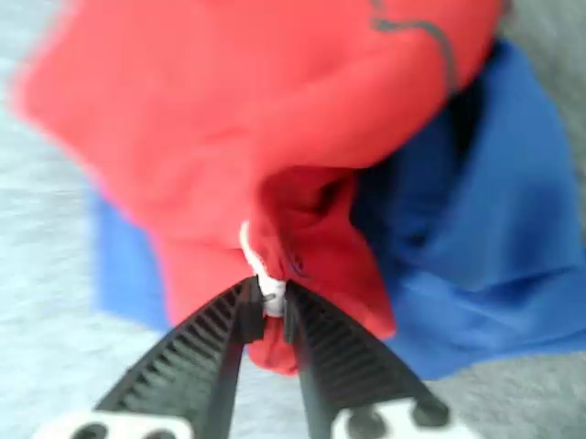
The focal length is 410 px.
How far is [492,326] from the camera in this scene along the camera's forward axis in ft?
0.555

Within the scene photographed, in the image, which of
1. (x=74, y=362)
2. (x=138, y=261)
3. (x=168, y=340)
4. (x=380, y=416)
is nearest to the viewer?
(x=380, y=416)

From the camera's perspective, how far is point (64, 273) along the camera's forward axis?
24.5 cm

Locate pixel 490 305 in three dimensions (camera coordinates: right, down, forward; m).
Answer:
(0.077, 0.033, 0.161)

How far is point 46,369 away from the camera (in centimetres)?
25.9

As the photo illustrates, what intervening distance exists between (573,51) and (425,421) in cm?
17.0

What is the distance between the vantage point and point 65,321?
25.0cm

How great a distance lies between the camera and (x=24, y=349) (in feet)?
0.855

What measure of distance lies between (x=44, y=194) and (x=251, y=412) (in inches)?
6.73

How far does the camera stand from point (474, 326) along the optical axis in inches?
6.80

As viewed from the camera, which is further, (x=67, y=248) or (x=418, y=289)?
(x=67, y=248)

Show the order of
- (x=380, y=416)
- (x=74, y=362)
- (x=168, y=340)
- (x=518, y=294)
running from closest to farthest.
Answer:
(x=380, y=416) → (x=168, y=340) → (x=518, y=294) → (x=74, y=362)

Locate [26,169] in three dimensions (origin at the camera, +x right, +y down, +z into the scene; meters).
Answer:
(-0.152, -0.029, 0.239)

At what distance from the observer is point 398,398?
0.265 feet

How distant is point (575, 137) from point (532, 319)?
0.264ft

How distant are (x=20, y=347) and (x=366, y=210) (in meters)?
0.235

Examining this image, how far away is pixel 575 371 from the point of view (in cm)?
19.0

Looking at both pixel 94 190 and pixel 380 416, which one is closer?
pixel 380 416

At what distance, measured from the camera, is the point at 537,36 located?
0.172 m

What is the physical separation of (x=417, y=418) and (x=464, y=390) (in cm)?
15.0

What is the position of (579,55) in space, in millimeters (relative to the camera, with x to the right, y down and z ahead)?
(119, -68, 170)

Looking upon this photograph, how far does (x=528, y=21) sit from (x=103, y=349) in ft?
0.902

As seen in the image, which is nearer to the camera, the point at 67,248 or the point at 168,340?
the point at 168,340
